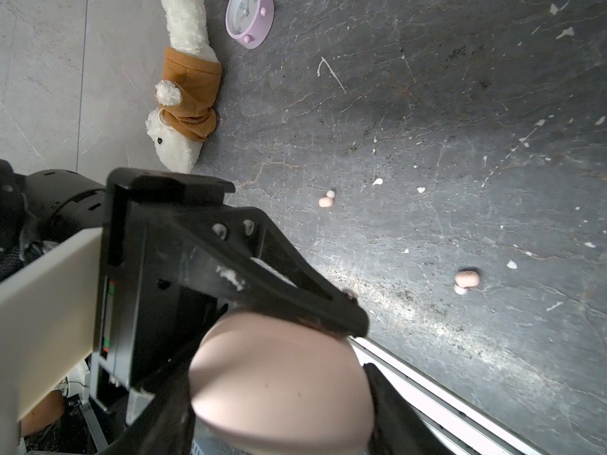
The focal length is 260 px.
Operator: Now find how far pixel (x=383, y=342) is from pixel (x=408, y=31). [centimetres] Leave out the unit.
Robot: 36.8
Operator: the depth at pixel (x=296, y=100) (centimetres)? Leave out the unit.
Robot: 40.8
Operator: What's the camera depth reading for pixel (x=154, y=44) (centimetres)? Leave out the unit.
Robot: 55.3
Operator: What's the depth of pixel (x=408, y=31) in this frame (centimetres)? Leave out the unit.
Robot: 32.1
Operator: Would you say pixel (x=350, y=30) sits under 20 centimetres away from the camera?
Robot: no
Operator: What distance is pixel (x=383, y=342) from the camera at (centimetres)? Leave out the unit.
Robot: 35.1
